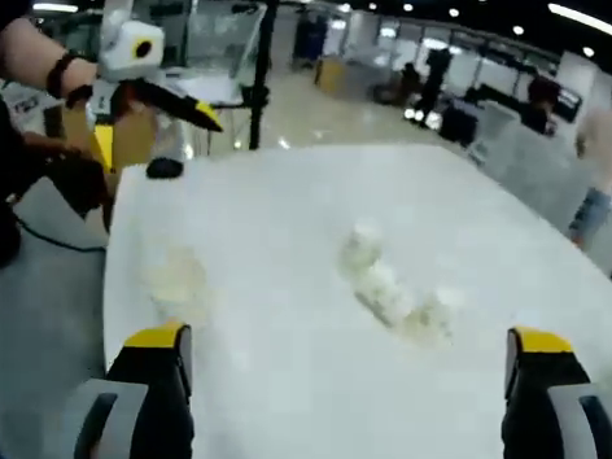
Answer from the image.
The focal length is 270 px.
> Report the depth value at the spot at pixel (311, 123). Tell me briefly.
It's 350 centimeters away.
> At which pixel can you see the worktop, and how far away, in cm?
(306, 412), 26 centimeters
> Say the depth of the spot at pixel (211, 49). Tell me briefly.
445 centimeters, roughly.
